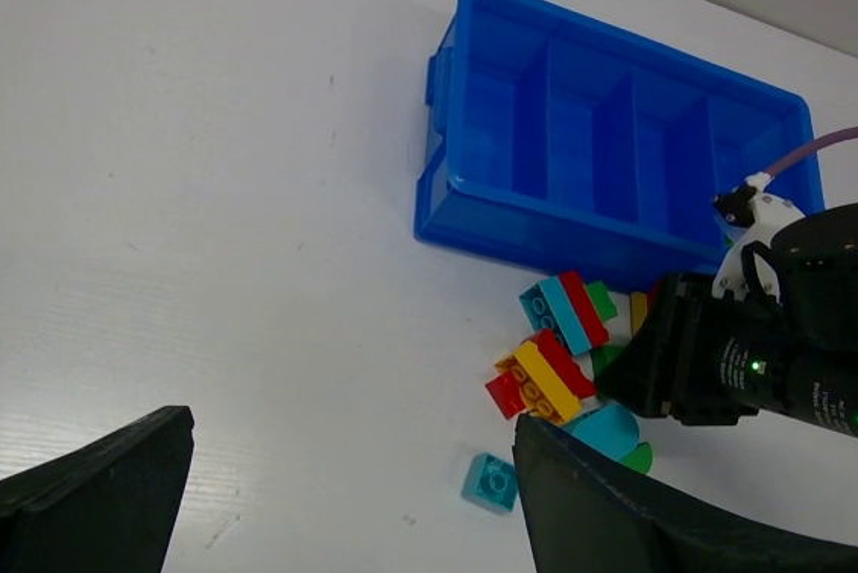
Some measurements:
Horizontal side of the teal square brick at pixel (489, 482) where the fingertips appear: left
In the image, the sideways direction away from the green brick at pixel (597, 291) for the gripper is left.
Sliding the green brick at pixel (597, 291) over to the teal square brick at pixel (489, 482) would move it in the image in this vertical direction: down.
